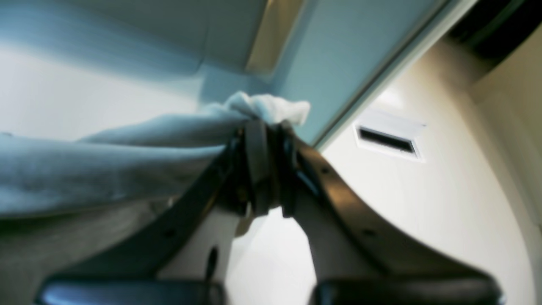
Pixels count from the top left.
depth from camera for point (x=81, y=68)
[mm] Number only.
417
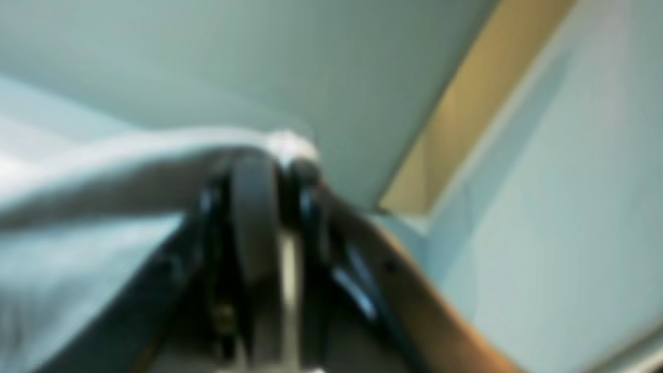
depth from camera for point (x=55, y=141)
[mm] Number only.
543
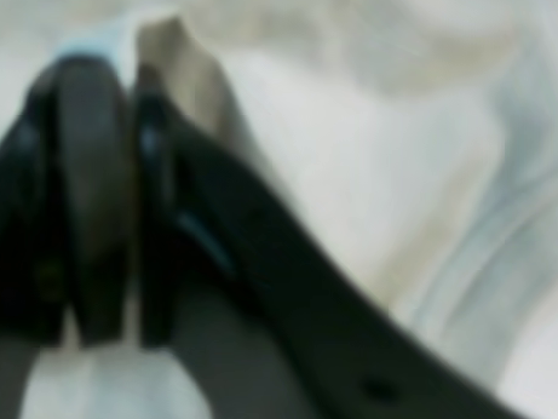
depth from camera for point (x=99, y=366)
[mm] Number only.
187
